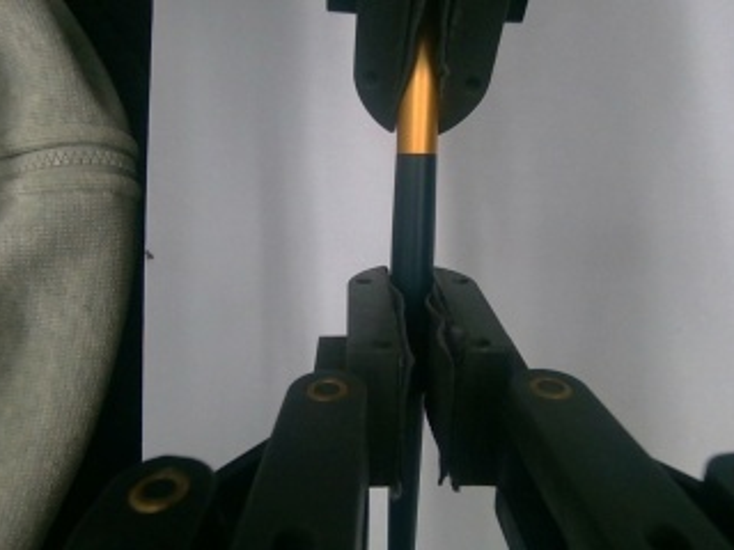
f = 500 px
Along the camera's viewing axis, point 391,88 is nine centimetres out.
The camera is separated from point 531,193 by seventeen centimetres.
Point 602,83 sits eighteen centimetres from the camera.
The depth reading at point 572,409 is seven centimetres.
